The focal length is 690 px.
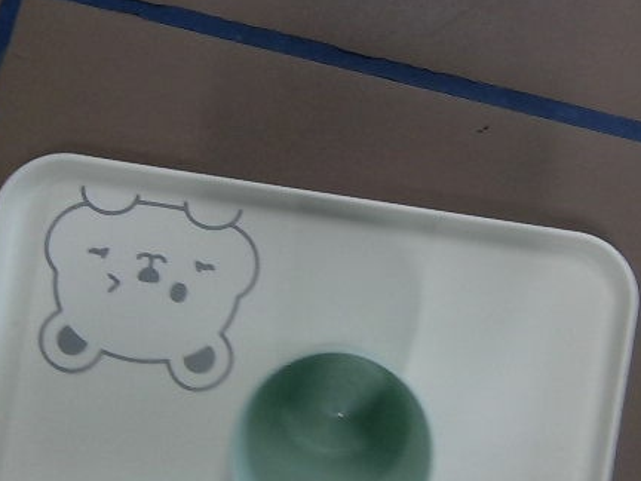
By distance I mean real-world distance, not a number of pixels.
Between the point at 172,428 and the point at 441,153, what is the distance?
186mm

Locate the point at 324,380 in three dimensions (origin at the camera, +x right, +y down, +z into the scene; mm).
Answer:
(2, 67, 335)

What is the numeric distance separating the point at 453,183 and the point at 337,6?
10.5 centimetres

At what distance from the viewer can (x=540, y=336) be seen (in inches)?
13.15

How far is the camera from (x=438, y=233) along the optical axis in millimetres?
334

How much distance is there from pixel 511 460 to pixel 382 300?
3.96 inches

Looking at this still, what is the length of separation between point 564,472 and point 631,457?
35 mm

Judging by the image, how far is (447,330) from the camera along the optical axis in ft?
1.101

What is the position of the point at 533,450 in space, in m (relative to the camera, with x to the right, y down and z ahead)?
(0.104, 0.103, 0.336)

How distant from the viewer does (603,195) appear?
0.333 metres

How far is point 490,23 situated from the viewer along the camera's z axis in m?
0.333

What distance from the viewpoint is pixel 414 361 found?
13.25 inches

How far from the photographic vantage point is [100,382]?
1.114 ft

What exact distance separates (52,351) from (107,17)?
0.537ft

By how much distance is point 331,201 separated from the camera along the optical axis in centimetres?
33.3

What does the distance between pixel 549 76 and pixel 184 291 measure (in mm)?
209

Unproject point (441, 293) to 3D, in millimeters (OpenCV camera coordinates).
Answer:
(59, 26, 335)

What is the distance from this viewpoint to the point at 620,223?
1.094 feet
